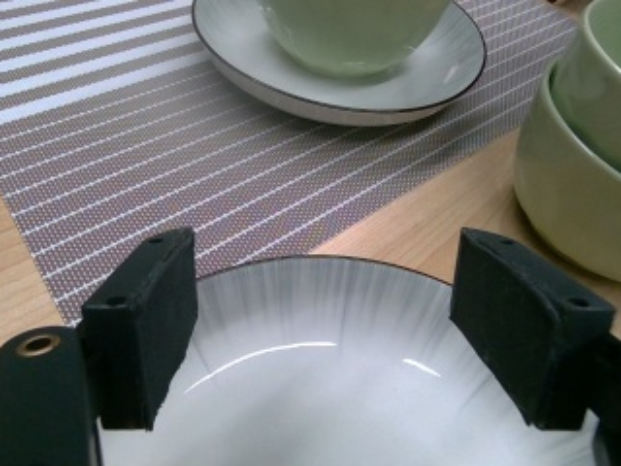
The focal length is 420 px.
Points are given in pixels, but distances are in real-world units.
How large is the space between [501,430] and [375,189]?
12.3 cm

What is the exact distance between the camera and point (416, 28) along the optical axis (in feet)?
0.73

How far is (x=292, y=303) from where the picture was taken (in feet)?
0.47

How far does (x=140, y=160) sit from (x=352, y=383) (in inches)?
5.81

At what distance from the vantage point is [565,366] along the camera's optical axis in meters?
0.07

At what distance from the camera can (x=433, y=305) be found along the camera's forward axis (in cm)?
14.5

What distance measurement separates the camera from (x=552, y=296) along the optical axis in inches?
2.87

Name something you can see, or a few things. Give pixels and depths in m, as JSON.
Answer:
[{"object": "placemat", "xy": [163, 146], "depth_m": 0.217}, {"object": "white plate", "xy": [321, 389], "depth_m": 0.148}, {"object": "white saucer", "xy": [418, 82], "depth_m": 0.270}]

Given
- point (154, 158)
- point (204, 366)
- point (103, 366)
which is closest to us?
point (103, 366)

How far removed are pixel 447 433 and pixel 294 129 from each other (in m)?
0.17

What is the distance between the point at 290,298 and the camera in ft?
0.47

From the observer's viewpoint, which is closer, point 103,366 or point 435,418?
point 103,366

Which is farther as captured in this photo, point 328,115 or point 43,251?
point 328,115

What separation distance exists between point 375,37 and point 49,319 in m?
0.20

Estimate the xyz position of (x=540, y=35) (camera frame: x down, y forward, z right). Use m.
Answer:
(-0.161, 0.352, 0.187)

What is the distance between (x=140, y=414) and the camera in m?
0.07

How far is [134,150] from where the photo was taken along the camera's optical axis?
0.21m

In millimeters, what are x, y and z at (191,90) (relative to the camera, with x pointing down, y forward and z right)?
(-85, 247, -71)
